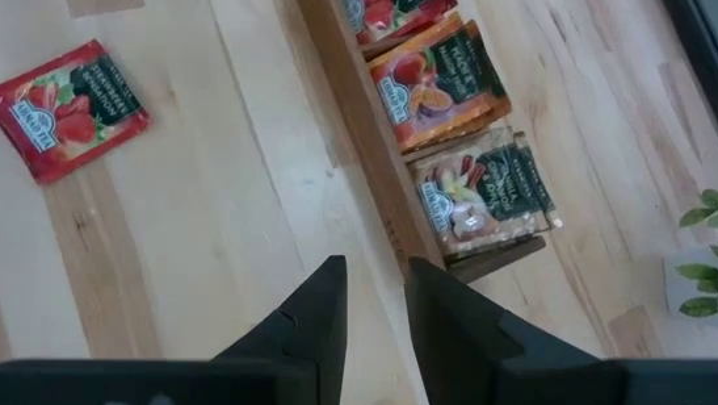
How far is the spot at (298, 162) to the tray at (366, 142), in meters?
Answer:
Approximately 0.049 m.
Out of the spot at (298, 162) and the spot at (523, 26), which is closer in?
Answer:
The spot at (298, 162).
depth from camera for the tray at (366, 142)
Give it in meters.
Answer:
Approximately 0.291 m.
